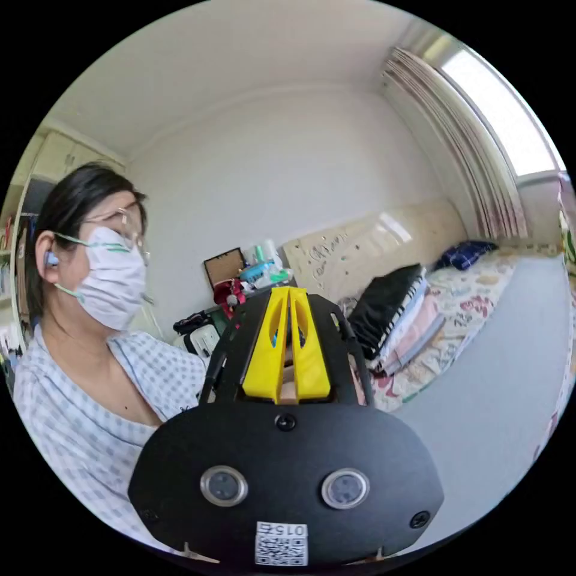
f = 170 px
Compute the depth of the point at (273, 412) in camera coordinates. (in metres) 0.05
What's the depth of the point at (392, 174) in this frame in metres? 1.37
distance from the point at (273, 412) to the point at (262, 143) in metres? 2.02
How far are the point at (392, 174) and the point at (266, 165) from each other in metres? 1.34
